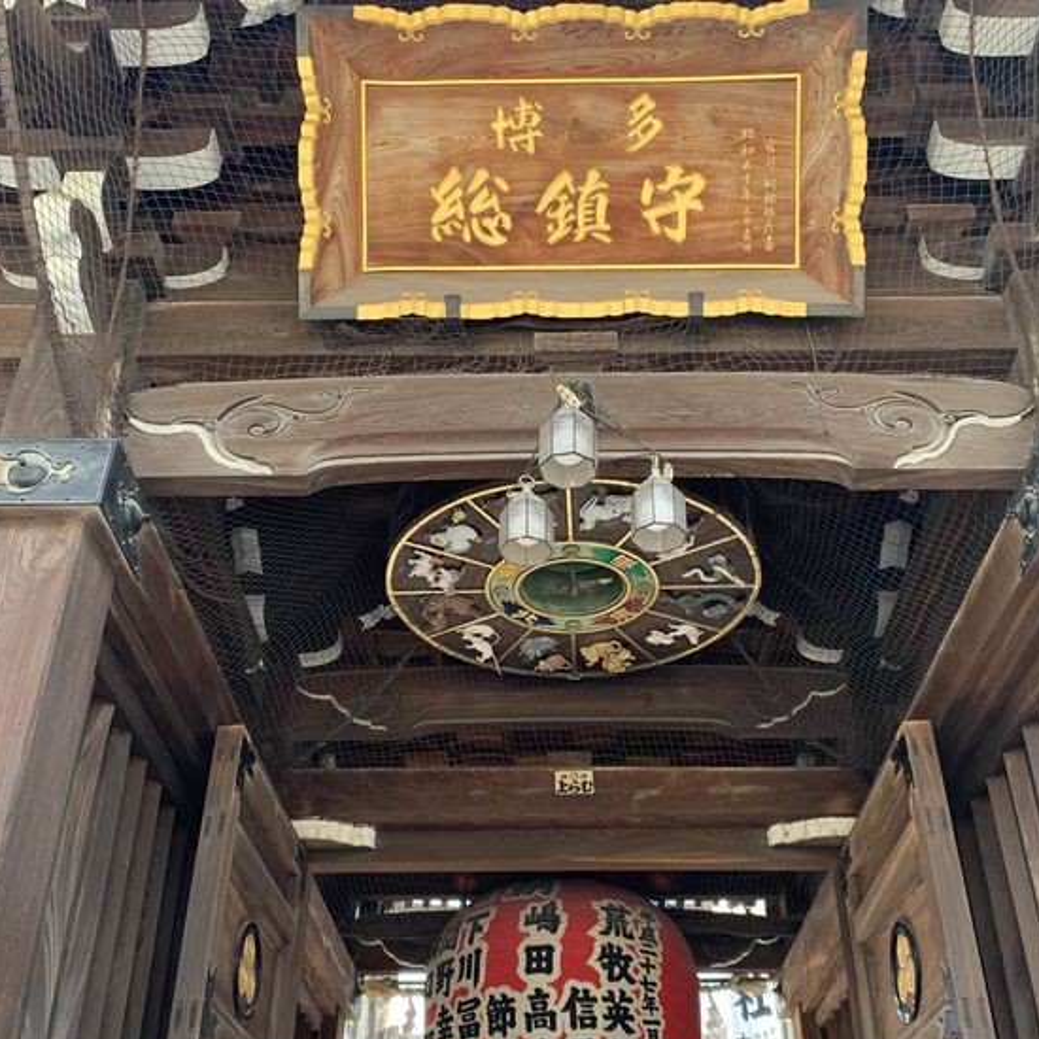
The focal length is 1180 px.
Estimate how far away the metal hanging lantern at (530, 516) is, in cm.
375.6
